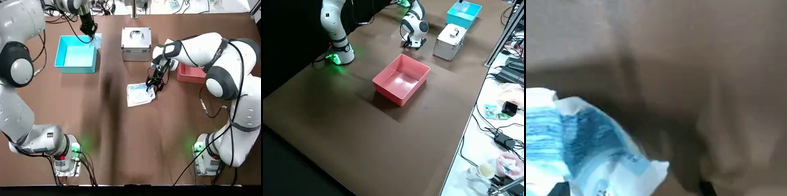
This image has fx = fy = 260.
Input: Which gripper-frame move puts the fingers right at the wrapped new mask at [534, 142] in millimeters?
Output: Left: 48 millimetres / up: 35 millimetres / back: 23 millimetres.
